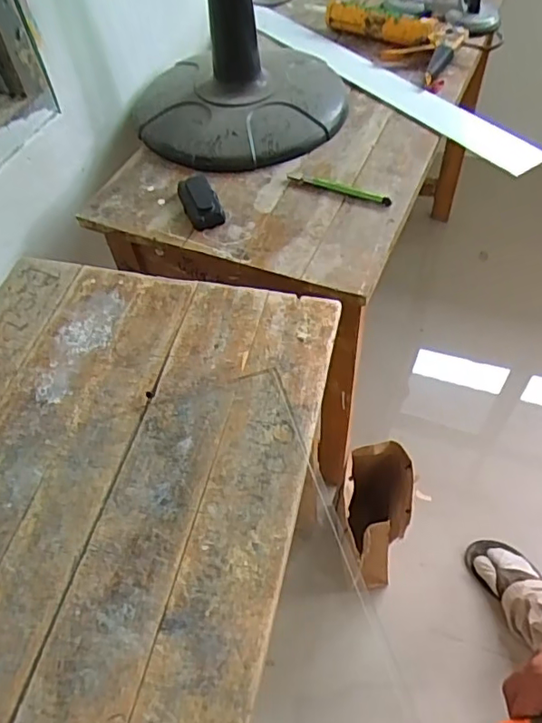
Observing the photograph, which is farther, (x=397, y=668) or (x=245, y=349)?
(x=397, y=668)

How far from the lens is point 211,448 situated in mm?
604

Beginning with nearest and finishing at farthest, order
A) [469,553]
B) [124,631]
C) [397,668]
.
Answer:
1. [124,631]
2. [397,668]
3. [469,553]

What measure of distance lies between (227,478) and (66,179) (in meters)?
0.66

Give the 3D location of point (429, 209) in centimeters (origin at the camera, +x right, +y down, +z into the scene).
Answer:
(57.9, -55.6, 202.5)

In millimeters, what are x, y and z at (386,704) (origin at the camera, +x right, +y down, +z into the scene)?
(222, 658, 1062)

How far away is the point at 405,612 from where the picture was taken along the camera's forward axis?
1.16m

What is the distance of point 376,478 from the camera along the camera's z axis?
1145 mm

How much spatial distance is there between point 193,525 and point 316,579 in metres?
0.73

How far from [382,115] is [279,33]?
465mm

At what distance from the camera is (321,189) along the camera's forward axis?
90.4 cm

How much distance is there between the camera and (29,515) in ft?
1.87

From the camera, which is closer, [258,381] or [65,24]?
[258,381]

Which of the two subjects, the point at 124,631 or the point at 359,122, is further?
the point at 359,122

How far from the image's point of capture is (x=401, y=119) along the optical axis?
1.03 meters

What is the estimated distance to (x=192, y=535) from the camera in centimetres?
54.9

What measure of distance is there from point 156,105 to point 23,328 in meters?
0.52

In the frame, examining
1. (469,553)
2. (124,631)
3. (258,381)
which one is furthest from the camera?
(469,553)

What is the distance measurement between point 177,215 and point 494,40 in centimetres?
97.4

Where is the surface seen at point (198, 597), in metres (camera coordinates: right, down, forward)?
(-0.067, 0.220, 0.515)

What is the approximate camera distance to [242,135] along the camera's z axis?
0.95 metres

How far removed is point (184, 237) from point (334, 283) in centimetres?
24.7

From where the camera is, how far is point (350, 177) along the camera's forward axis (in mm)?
929
